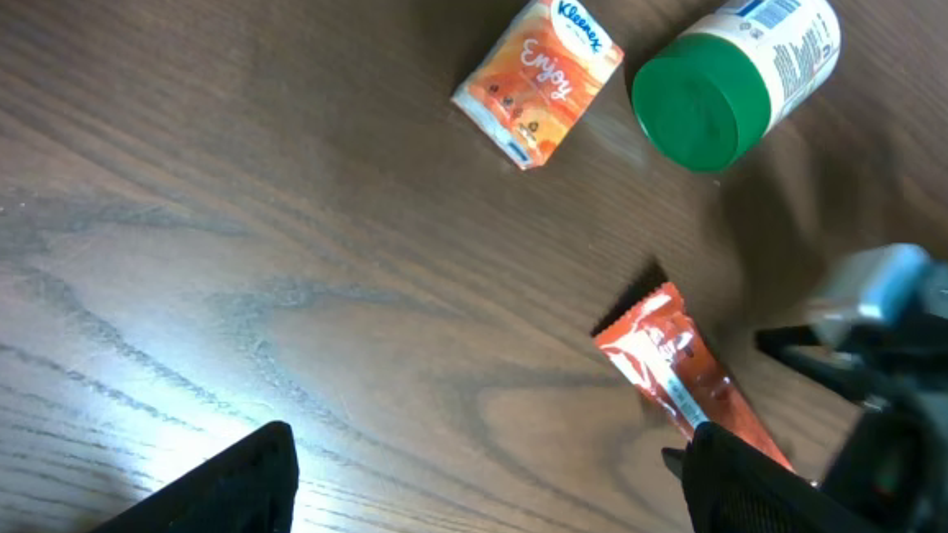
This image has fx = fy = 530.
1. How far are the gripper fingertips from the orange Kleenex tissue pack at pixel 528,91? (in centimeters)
18.5 centimeters
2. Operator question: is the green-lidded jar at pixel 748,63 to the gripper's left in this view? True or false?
false
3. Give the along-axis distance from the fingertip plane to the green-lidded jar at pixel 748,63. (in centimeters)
18.6 centimeters
